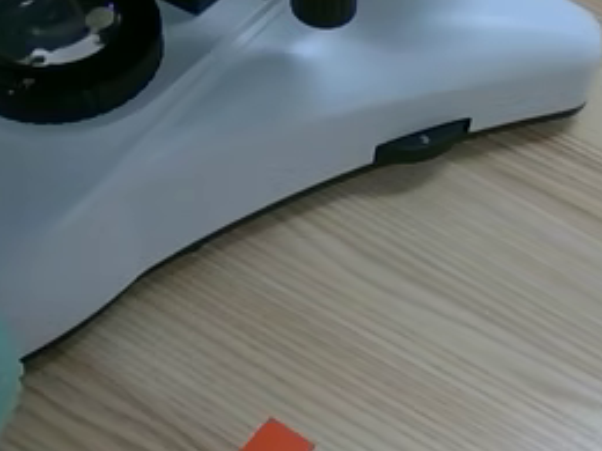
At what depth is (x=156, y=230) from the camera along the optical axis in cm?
31.5

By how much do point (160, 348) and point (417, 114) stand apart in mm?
130

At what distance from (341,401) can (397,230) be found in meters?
0.08

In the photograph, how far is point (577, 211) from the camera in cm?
36.8

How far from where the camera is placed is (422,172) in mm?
380

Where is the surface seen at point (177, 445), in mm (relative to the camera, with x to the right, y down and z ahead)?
(-41, 74, 304)

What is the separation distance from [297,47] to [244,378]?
0.384ft

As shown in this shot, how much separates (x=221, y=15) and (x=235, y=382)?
0.410 feet

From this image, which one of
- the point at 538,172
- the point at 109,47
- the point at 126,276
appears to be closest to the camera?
the point at 109,47

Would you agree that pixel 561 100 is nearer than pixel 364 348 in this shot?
No

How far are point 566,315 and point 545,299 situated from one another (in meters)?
0.01

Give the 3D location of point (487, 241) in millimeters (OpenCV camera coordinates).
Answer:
(74, 6, 358)

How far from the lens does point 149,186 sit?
0.986ft

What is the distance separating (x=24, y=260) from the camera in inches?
11.19

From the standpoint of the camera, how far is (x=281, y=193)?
1.134 feet

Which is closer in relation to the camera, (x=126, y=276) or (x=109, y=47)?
(x=109, y=47)

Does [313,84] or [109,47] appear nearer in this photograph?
[109,47]

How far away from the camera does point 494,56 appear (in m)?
0.36

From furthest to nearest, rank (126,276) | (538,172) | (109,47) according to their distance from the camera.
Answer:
(538,172) → (126,276) → (109,47)

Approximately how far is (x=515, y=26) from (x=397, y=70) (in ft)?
0.19

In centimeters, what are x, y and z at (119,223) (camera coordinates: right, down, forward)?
(-5.6, 0.0, 29.9)

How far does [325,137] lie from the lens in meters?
0.34

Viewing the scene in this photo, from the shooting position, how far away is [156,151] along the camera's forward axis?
0.30 m
